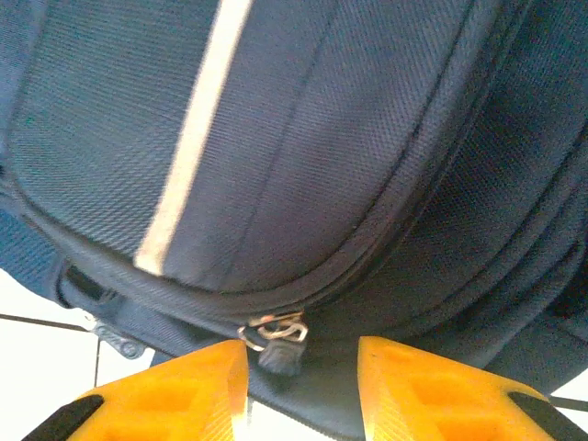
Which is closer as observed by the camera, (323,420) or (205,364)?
(205,364)

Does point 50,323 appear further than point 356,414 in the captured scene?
Yes

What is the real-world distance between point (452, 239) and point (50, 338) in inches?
9.42

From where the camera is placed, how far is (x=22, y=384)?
0.743 ft

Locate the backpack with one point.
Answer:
(367, 139)

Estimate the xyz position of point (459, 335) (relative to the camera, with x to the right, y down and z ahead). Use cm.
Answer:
(4.8, 3.2, 10.4)

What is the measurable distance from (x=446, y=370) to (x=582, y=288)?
62 millimetres

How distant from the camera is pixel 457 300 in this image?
3.83 inches

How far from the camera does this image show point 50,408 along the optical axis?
21.7 centimetres

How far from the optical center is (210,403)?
0.062 metres

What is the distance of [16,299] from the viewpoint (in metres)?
0.236

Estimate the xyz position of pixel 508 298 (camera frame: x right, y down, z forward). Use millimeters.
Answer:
(59, 20, 100)

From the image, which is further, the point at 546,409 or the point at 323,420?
the point at 323,420

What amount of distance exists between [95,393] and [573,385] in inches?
5.94

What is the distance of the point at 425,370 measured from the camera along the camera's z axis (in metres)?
0.071

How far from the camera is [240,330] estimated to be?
10.2 cm

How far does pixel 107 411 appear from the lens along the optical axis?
0.197 ft

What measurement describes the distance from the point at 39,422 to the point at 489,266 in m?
0.264
